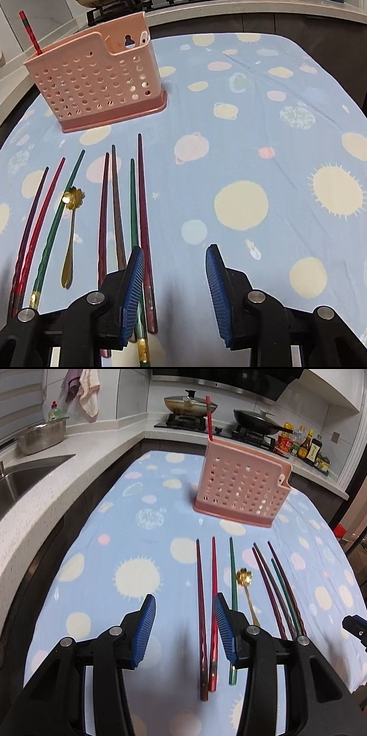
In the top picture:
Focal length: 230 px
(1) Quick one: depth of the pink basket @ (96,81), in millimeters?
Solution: Roughly 288 mm from the viewpoint.
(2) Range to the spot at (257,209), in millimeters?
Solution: Roughly 210 mm from the viewpoint.
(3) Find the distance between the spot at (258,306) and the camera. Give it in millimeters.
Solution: The spot at (258,306) sits about 70 mm away.
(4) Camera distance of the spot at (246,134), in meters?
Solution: 0.27 m or so.
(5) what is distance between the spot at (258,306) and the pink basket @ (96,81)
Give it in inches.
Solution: Around 13 in.
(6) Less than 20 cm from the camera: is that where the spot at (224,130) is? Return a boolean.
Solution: False
